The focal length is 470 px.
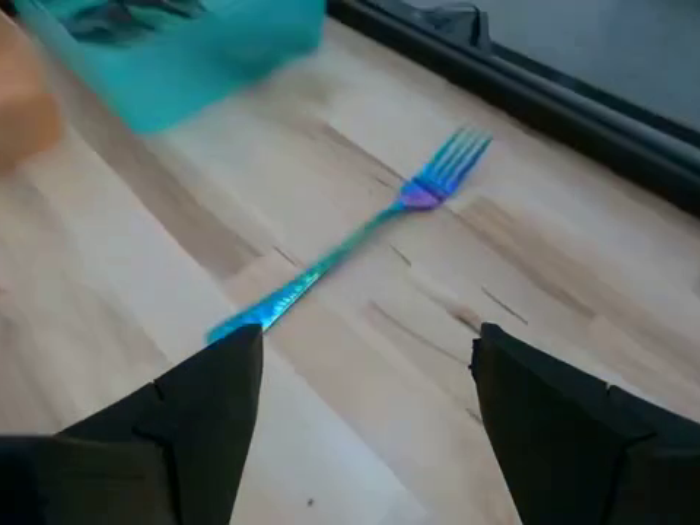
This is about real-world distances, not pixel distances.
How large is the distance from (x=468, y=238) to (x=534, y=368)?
196 millimetres

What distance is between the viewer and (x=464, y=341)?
0.772 feet

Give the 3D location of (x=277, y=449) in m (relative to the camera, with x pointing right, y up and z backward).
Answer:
(-0.032, -0.082, -0.205)

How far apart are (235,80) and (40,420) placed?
0.250 m

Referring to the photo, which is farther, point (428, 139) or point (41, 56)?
point (41, 56)

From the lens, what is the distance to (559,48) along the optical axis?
187.8 cm

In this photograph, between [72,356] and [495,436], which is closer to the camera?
[495,436]

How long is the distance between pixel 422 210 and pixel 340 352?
0.335ft

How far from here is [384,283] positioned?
0.836 ft

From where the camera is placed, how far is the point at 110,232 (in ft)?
0.899

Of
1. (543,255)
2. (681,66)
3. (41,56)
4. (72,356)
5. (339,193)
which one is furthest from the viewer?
(681,66)

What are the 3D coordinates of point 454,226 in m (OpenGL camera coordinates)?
(0.060, 0.021, -0.277)

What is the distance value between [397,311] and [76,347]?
0.165 metres

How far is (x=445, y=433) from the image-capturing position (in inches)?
8.26

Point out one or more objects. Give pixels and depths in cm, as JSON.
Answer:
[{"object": "blue fork", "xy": [426, 191], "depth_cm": 28.7}]

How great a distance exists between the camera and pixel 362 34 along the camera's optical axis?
392 millimetres

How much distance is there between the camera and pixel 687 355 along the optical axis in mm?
231

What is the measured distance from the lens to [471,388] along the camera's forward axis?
0.727ft
